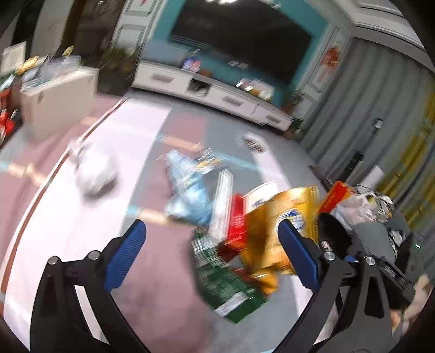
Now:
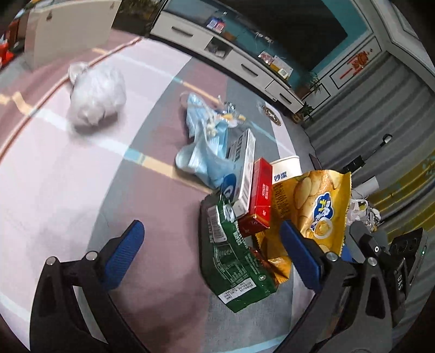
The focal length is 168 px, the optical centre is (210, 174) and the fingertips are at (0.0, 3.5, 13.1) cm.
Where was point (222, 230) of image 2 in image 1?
[201, 257]
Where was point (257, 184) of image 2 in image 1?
[230, 216]
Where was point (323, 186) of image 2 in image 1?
[286, 205]
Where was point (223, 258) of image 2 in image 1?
[208, 277]
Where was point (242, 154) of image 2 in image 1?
[219, 193]
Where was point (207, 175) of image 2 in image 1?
[191, 217]
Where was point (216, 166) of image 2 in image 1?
[197, 208]
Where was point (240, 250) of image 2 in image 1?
[218, 270]
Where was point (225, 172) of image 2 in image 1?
[206, 211]
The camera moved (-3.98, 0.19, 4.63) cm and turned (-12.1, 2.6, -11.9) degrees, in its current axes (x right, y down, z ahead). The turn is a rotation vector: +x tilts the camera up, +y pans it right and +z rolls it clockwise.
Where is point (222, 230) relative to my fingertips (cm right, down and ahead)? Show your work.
Same point in image 1: (201, 257)
Lens distortion: too large to triangulate
Depth by eye ≈ 12.8 cm
Right of the camera ≈ 0.9 cm
Down from the camera ≈ 4.5 cm
From the fingertips = (right, down, depth) − fingertips = (0.9, 4.5, 12.8) − (0.0, 3.5, 13.1) = (0.9, 1.0, -0.3) cm
If I closed now, would that point be between the fingertips? yes
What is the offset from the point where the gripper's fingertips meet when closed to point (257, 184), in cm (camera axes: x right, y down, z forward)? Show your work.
Same point in image 1: (230, 216)
Lens distortion: small
Without the rotation = (230, 216) rotated by (12.1, -2.6, 11.9) degrees = (217, 182)
Parallax in x = 217 − 257 = -40 px
Pixels from centre = 217 − 210 = 7 px
Depth = (focal length × move right − pixels from centre × move ahead) ÷ parallax = (168 × (-3.98) − 7 × 4.63) ÷ (-40) = (-668.64 − 32.41) ÷ (-40) = -701.05 ÷ (-40) = 17.5 cm
Right of the camera = (x − centre x) × depth ÷ focal length = (257 − 210) × 17.5 ÷ 168 = 4.9 cm
Down from the camera = (y − centre y) × depth ÷ focal length = (184 − 174) × 17.5 ÷ 168 = 1.0 cm
From the fingertips = (right, down, depth) − fingertips = (4.9, 1.0, 17.5) − (0.0, 3.5, 13.1) = (4.9, -2.5, 4.4) cm
If I closed now, would that point be between the fingertips? no
